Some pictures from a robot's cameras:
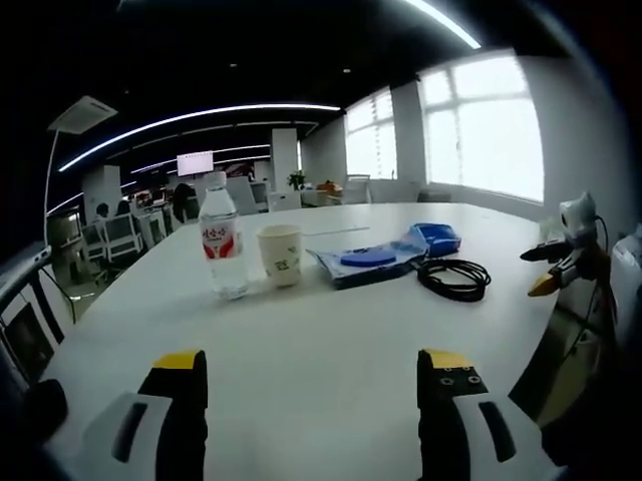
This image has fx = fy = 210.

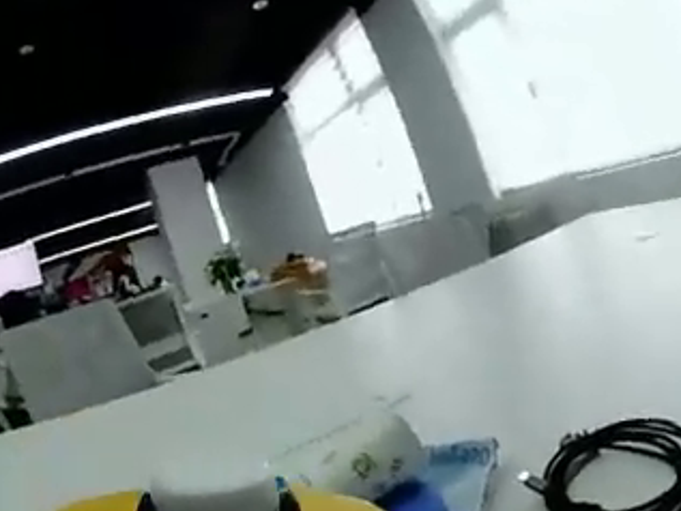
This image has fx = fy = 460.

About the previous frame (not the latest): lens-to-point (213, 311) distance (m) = 0.26
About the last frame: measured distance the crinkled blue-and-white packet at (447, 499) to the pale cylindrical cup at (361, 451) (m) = 0.08
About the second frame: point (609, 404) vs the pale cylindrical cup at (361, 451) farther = point (609, 404)
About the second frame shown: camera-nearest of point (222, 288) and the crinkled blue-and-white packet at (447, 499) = crinkled blue-and-white packet at (447, 499)
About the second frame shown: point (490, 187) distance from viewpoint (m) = 2.90
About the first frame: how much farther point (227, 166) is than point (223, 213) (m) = 4.85
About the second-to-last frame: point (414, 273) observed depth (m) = 0.34
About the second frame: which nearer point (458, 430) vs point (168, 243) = point (458, 430)
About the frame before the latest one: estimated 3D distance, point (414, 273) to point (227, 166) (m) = 5.95
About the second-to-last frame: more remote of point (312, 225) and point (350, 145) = point (350, 145)
